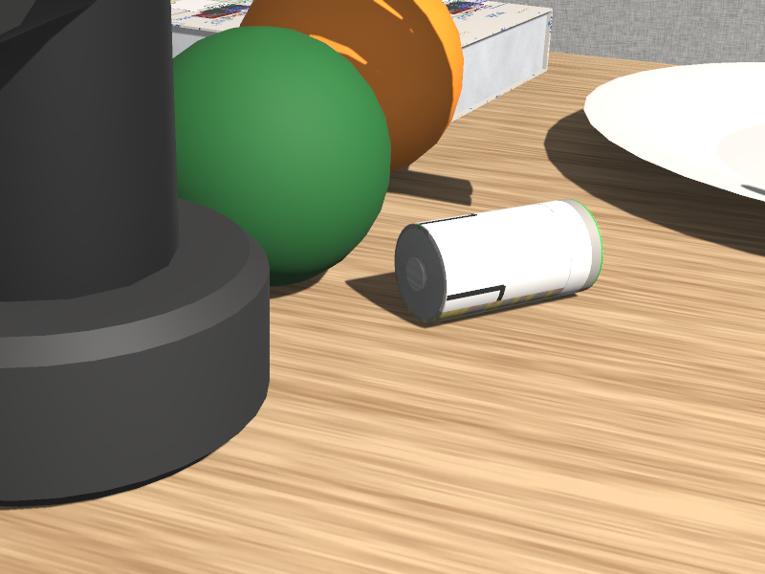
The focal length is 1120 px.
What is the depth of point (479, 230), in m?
0.285
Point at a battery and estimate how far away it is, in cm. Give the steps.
Location: (496, 259)
Edge pixels: (396, 277), (601, 243)
Apparent span = √((601 - 396)² + (277 - 243)²) = 208 px
Actual span ≈ 5.5 cm
Depth = focal length × actual span / apparent span = 1120 × 5.5 / 208 = 29.6 cm
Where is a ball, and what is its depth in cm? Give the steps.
Location: (281, 144)
Edge pixels: (279, 27), (288, 284)
Apparent span = √((288 - 279)² + (284 - 27)²) = 257 px
Actual span ≈ 6.6 cm
Depth = focal length × actual span / apparent span = 1120 × 6.6 / 257 = 28.8 cm
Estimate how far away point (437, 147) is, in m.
0.443
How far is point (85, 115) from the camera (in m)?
0.201
